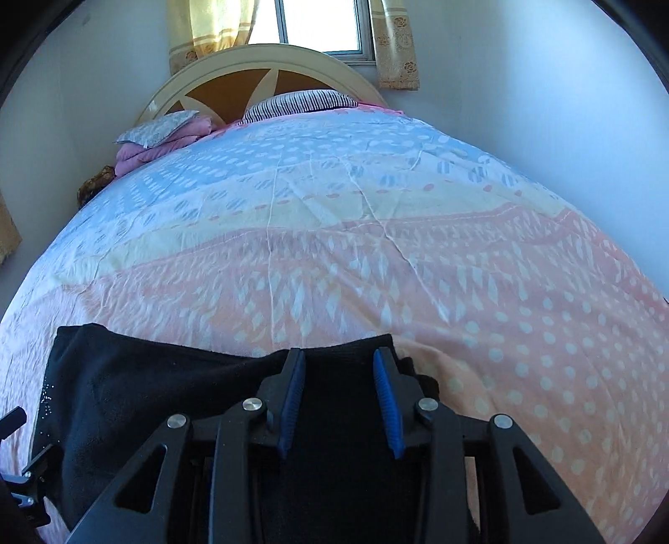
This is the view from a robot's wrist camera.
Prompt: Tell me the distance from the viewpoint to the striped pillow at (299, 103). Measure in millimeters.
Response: About 1074 millimeters from the camera.

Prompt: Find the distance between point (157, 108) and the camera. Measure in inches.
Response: Around 42.5 inches.

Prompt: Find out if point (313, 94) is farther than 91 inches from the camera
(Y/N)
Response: N.

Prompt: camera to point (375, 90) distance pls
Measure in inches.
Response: I'd estimate 50.4 inches.

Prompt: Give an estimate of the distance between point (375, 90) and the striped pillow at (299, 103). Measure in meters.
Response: They're about 0.577 meters apart.

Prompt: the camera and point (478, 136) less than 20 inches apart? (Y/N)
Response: N.

